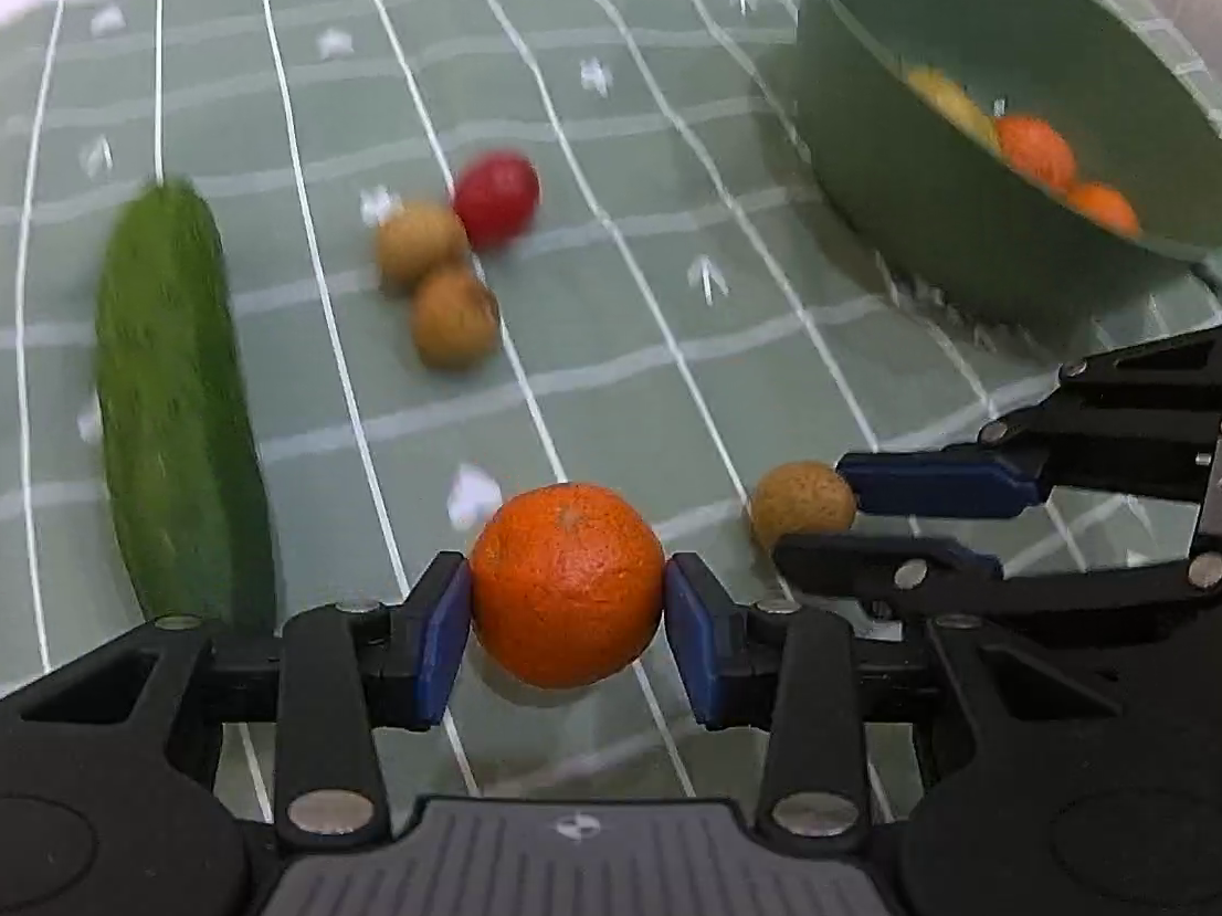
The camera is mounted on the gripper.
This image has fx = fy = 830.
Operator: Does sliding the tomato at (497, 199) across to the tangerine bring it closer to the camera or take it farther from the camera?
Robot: closer
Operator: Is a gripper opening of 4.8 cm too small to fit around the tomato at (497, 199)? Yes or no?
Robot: no
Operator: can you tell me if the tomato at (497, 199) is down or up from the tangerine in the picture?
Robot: up
